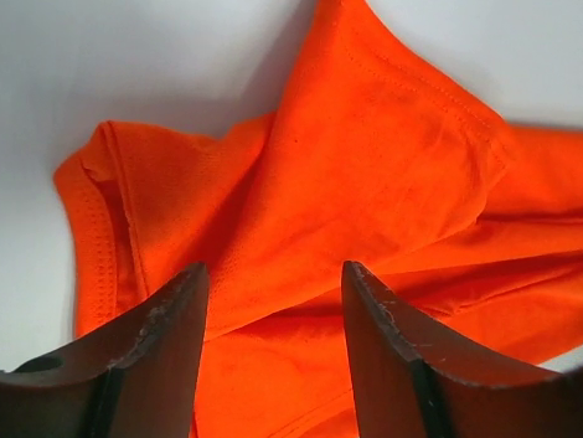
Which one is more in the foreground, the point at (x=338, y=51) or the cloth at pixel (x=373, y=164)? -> The point at (x=338, y=51), it seems.
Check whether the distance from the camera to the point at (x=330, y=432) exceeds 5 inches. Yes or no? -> yes
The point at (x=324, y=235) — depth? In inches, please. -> The depth is 8.5 inches.
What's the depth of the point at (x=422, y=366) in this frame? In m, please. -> I'd estimate 0.075 metres.
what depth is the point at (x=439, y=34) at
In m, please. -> Its depth is about 0.228 metres.
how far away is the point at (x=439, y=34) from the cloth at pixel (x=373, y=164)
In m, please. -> Around 0.069 metres, point to point.
